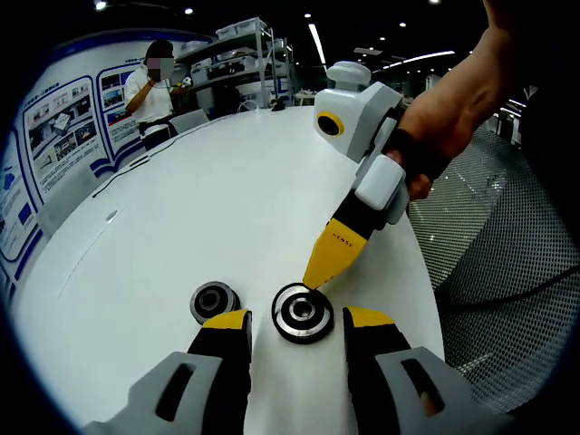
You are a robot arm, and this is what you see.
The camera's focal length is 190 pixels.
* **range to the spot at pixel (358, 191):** 0.108 meters
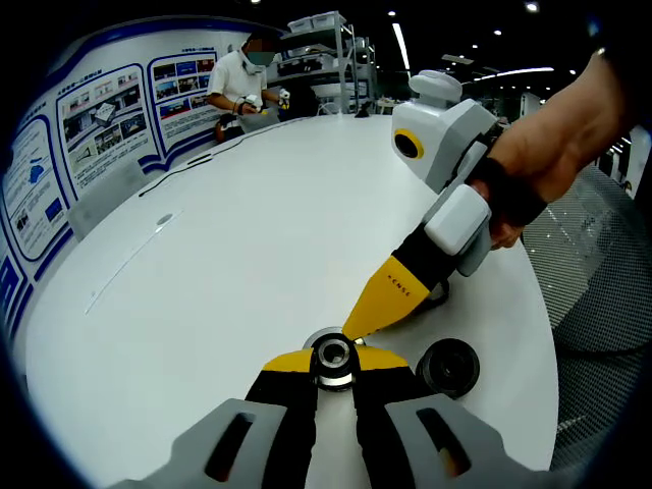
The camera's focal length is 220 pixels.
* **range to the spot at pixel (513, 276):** 0.167 meters
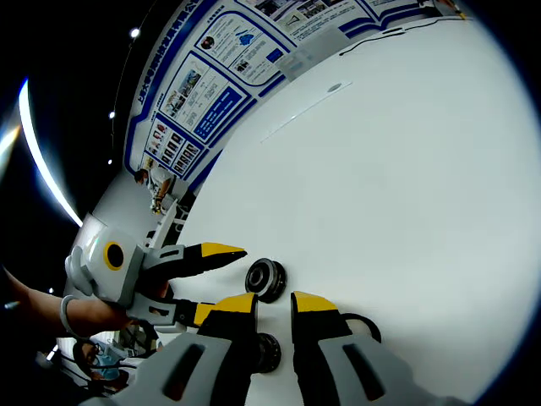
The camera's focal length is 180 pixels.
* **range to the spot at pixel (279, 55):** 1.425 meters
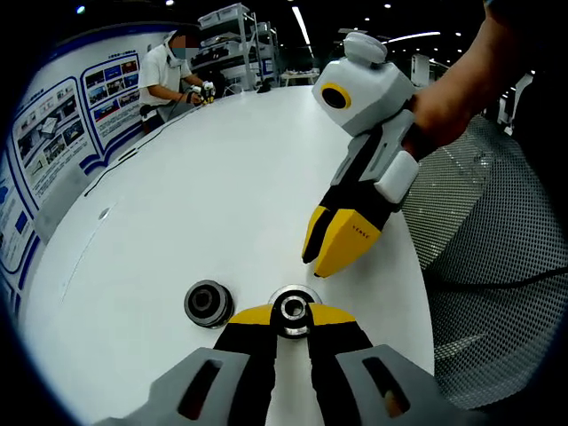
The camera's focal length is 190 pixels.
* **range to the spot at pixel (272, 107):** 0.671 meters
